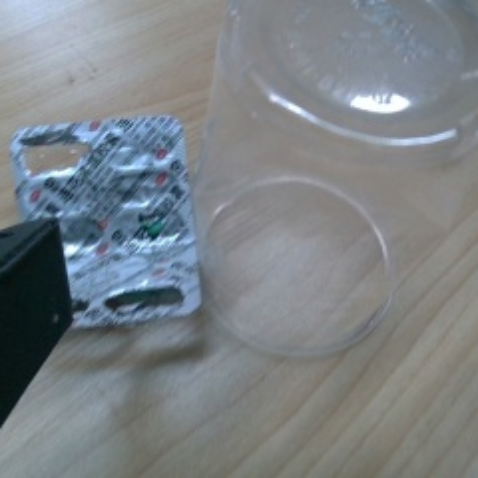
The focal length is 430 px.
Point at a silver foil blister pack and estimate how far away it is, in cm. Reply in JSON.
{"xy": [98, 170], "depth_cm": 12.7}
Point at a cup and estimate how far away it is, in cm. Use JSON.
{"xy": [363, 84], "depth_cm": 19.1}
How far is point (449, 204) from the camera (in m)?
0.17
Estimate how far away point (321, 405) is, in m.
0.13
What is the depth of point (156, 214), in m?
0.13
